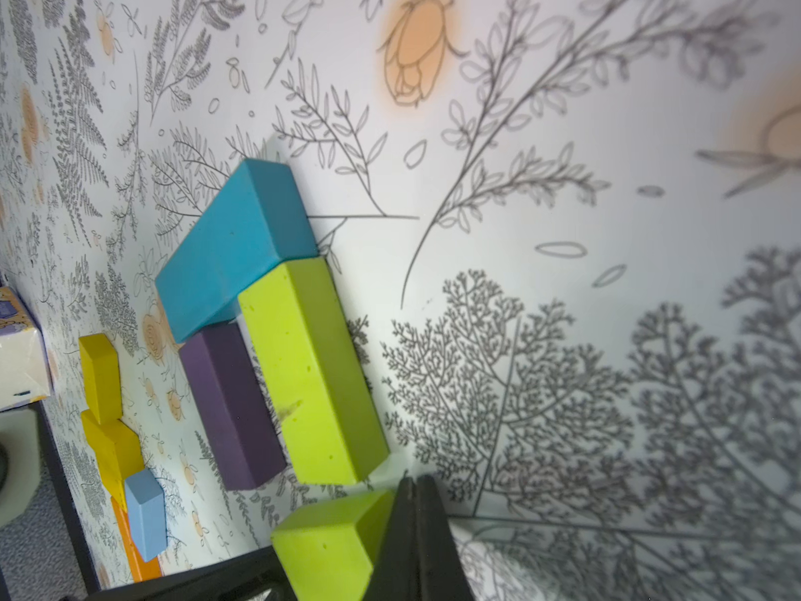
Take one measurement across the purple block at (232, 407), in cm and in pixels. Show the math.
Actual size: about 6.1 cm
Endpoints: (205, 327), (259, 486)
Size in the image = sqrt((259 - 205)^2 + (486 - 327)^2) = 168 px
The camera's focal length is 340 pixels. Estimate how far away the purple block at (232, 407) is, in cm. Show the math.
Distance from the camera = focal length * actual size / size in the image = 340 * 6.1 / 168 = 12.3 cm
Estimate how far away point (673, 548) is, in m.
0.064
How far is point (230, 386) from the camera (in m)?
0.131
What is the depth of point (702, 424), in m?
0.058
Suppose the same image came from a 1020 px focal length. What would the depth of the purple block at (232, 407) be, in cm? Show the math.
Distance from the camera = focal length * actual size / size in the image = 1020 * 6.1 / 168 = 37.0 cm
